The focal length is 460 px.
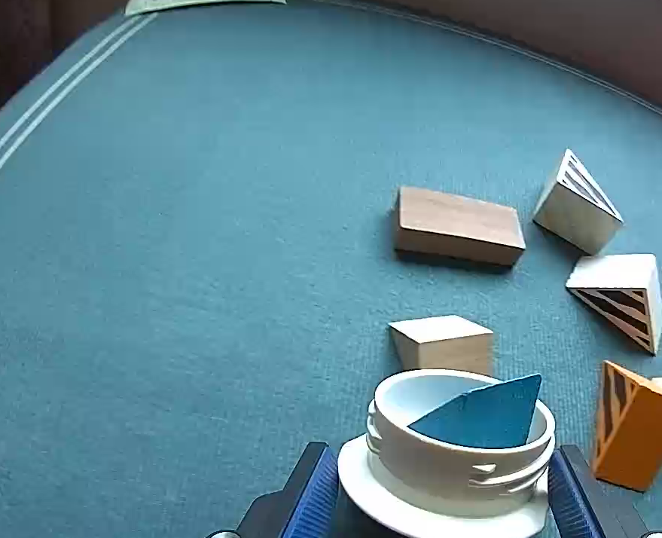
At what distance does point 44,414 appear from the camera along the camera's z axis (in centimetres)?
13.7

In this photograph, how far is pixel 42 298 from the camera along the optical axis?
166mm

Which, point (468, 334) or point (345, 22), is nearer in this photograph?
point (468, 334)

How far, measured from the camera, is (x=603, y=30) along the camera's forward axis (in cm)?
41.1

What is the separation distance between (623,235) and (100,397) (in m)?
0.28

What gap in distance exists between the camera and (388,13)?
0.40 meters

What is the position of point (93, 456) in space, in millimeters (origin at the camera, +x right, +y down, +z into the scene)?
(-82, 57, 131)

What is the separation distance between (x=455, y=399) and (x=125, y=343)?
4.64 inches

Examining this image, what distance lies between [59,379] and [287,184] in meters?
0.13

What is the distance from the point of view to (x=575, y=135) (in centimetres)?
31.0

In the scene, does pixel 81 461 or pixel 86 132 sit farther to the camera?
pixel 86 132

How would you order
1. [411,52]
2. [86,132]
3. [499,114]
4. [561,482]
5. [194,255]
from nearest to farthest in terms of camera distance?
1. [561,482]
2. [194,255]
3. [86,132]
4. [499,114]
5. [411,52]

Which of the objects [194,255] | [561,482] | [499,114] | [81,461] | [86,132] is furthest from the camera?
[499,114]

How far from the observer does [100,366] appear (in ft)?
0.50

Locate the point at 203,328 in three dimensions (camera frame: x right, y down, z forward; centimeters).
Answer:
(-4.8, 2.0, 16.7)

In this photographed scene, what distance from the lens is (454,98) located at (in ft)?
1.00

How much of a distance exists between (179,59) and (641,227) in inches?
13.10

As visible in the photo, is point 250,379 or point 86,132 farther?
point 86,132

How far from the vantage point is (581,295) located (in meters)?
0.20

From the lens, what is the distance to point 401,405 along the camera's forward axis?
121 millimetres

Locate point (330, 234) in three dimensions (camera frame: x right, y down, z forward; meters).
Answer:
(-0.001, -0.015, 0.204)

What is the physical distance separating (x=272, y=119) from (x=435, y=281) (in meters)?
0.14

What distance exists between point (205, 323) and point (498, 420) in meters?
0.11
